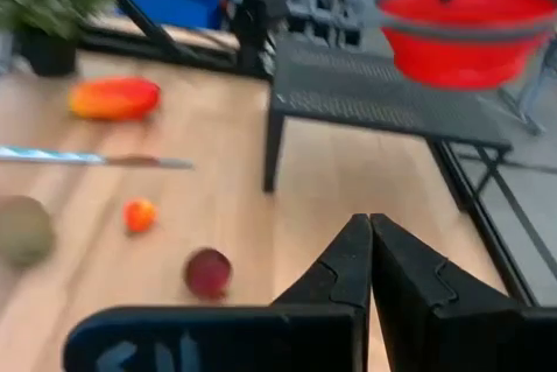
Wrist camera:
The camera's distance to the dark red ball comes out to 359mm.
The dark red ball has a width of 42mm.
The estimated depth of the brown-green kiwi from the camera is 338mm.
